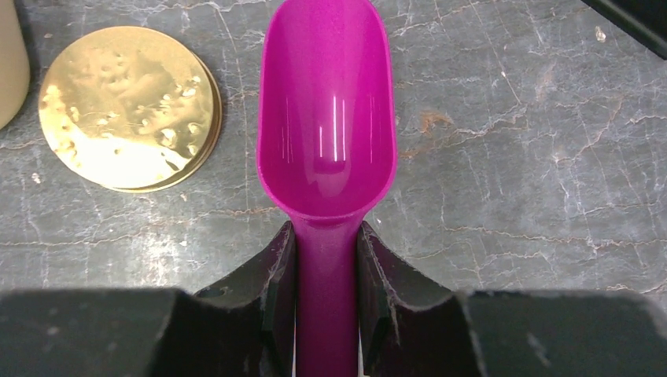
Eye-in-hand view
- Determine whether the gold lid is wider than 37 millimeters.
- Yes
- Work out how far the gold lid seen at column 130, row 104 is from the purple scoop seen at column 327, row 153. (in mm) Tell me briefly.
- Close to 100 millimeters.
